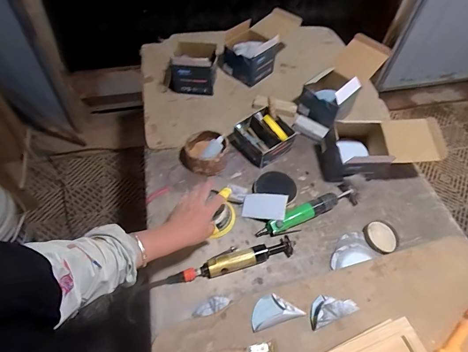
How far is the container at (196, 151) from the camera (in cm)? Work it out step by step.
Edge pixels: (180, 151), (227, 151)
Physical size across the view ≈ 13.6 cm
Size in pixels = 227 - 180 = 47 px
Focal length ≈ 320 px
Distance = focal length * physical size / size in pixels = 320 * 13.6 / 47 = 92.6 cm
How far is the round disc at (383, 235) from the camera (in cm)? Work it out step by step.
Edge pixels: (364, 237), (398, 237)
Physical size across the view ≈ 8.7 cm
Size in pixels = 398 - 364 = 34 px
Distance = focal length * physical size / size in pixels = 320 * 8.7 / 34 = 81.9 cm
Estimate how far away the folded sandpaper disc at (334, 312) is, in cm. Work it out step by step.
Edge pixels: (311, 327), (357, 305)
Physical size across the view ≈ 11.0 cm
Size in pixels = sqrt((357 - 311)^2 + (327 - 305)^2) = 51 px
Distance = focal length * physical size / size in pixels = 320 * 11.0 / 51 = 69.0 cm
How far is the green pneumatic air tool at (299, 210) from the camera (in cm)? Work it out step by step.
Edge pixels: (270, 236), (352, 188)
Physical size across the view ≈ 24.4 cm
Size in pixels = sqrt((352 - 270)^2 + (236 - 188)^2) = 95 px
Distance = focal length * physical size / size in pixels = 320 * 24.4 / 95 = 82.2 cm
